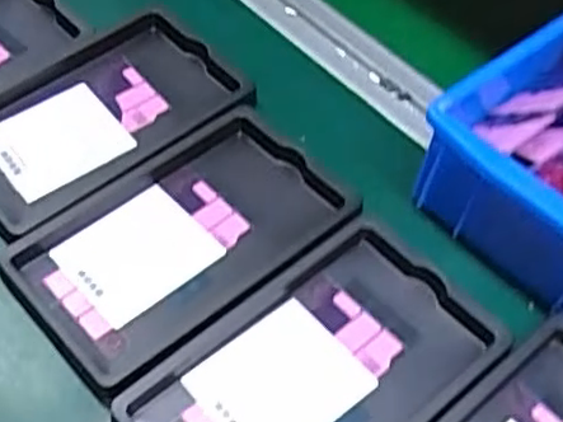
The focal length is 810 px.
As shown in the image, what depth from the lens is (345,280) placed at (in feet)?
1.28

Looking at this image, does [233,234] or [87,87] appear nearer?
[233,234]

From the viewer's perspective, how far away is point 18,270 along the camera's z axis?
14.49 inches

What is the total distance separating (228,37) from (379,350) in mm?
249

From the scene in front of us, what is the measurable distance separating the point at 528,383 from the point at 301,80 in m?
0.23

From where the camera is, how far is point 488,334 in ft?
1.21

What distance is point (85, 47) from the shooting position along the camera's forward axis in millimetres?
453

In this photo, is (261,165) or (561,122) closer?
(561,122)

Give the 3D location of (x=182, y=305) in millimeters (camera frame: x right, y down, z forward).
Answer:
(-46, 44, 369)

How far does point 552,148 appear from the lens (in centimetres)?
38.8

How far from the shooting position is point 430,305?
38.6cm

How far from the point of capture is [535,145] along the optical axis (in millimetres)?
380

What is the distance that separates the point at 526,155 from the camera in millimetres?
380

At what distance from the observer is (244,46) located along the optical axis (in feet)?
1.71

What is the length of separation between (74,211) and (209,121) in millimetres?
89

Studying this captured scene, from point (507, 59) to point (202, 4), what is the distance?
21.5 cm

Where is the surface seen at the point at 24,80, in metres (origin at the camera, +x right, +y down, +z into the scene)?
(-0.143, -0.073, 0.441)

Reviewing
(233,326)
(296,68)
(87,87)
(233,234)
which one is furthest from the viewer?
(296,68)

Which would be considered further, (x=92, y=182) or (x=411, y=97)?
(x=411, y=97)

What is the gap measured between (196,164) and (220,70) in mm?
62

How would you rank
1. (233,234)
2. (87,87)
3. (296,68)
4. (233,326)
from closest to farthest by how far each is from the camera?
(233,326) < (233,234) < (87,87) < (296,68)

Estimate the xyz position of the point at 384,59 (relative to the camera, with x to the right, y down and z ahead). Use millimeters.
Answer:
(58, -87, 481)
